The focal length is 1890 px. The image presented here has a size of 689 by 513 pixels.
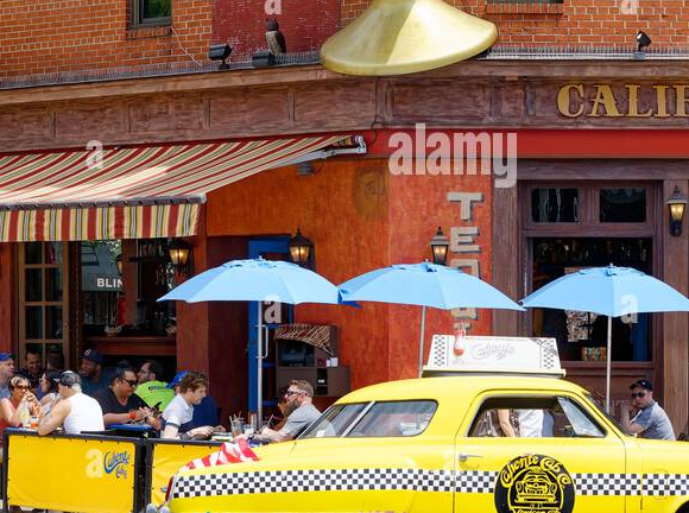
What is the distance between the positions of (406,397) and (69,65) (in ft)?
32.9

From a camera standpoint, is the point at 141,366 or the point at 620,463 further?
the point at 141,366

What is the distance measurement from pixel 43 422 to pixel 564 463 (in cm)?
644

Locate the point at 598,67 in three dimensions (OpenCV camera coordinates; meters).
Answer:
(2.64, -1.97, 19.54)

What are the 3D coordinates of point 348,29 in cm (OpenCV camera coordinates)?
(4, -241, 2006)

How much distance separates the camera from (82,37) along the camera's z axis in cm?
2263

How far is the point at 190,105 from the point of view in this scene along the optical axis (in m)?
21.5

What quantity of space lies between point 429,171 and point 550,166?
1.28 m

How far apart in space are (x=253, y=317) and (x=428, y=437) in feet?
26.4

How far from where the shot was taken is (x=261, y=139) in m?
21.0

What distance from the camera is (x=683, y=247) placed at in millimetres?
19893

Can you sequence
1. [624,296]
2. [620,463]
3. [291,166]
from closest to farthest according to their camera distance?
1. [620,463]
2. [624,296]
3. [291,166]

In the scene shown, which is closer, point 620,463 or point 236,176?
point 620,463

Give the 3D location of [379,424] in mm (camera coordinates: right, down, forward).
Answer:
(260, 1242, 14026)

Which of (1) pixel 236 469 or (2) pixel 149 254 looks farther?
(2) pixel 149 254

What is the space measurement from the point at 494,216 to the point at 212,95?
368 cm

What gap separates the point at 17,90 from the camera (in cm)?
2283

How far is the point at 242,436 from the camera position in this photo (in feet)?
51.0

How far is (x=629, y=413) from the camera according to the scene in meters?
19.0

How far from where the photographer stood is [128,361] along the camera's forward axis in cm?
2269

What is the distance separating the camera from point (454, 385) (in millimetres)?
14042

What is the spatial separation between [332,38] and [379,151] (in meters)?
1.32

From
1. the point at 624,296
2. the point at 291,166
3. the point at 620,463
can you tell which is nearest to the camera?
the point at 620,463
